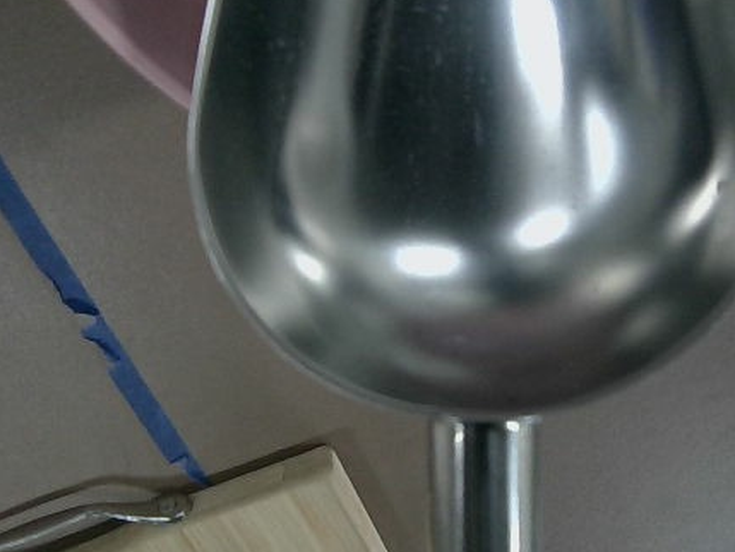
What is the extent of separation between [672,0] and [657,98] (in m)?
0.01

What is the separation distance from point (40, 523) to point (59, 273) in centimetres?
11.4

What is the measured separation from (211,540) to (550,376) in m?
0.25

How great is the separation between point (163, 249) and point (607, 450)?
20.3cm

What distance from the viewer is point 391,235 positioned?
10.4 centimetres

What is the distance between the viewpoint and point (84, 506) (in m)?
0.33

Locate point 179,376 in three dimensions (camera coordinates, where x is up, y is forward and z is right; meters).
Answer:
(-0.038, 0.302, -0.071)

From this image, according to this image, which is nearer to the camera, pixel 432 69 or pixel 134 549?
pixel 432 69

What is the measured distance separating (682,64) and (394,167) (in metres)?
0.04

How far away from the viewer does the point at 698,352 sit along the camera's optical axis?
0.32 metres

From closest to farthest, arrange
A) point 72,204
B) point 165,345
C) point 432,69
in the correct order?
point 432,69 < point 72,204 < point 165,345

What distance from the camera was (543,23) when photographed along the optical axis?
0.10 meters

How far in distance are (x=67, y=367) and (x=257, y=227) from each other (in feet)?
0.69

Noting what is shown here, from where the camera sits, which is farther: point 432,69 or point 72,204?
point 72,204

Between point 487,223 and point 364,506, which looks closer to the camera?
point 487,223

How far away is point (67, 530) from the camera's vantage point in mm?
326

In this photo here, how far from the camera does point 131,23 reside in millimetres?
156

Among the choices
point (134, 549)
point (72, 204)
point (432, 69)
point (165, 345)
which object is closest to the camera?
point (432, 69)

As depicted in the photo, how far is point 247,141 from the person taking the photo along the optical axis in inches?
4.39

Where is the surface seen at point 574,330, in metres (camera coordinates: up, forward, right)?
(-0.007, 0.106, 0.028)

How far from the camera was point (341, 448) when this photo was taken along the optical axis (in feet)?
1.06

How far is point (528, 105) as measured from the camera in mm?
99

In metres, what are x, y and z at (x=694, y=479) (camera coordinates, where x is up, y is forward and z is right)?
(-0.092, 0.351, 0.149)
